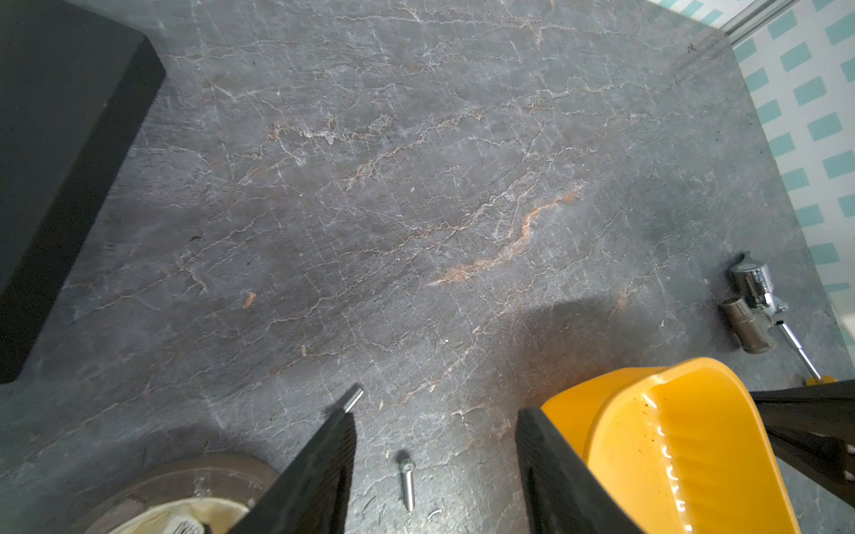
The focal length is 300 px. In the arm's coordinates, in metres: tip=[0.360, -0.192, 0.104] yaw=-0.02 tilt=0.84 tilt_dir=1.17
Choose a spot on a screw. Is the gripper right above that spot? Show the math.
Screw: at (408, 464)
Going straight down, the gripper lands at: (372, 396)
Gap right in the picture: about 0.022 m
Gap up in the picture: about -0.035 m
Picture right, in the arm's axes = (cos(yaw), sin(yaw)) = (cos(-0.02), sin(-0.02)) = (1.000, -0.020)
Picture up, in the arm's axes = (-sin(yaw), cos(yaw)) = (0.020, 1.000)
Move = gap right * picture right + gap up * picture up = 0.022 * (1.000, -0.020) + (-0.035) * (0.020, 1.000) = (0.021, -0.035) m
New position = tip + move = (0.360, -0.192) + (0.021, -0.035) = (0.381, -0.227) m
Distance to move = sqrt(0.021^2 + (-0.035)^2) = 0.041 m
Lined up (within 0.02 m)? 0.041 >= 0.02, so no
